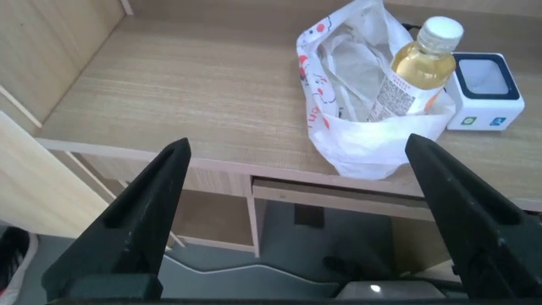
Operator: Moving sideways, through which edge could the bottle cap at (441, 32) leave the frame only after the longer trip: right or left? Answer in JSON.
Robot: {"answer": "left"}
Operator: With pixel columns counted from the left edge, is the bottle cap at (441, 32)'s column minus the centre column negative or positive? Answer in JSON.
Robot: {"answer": "positive"}
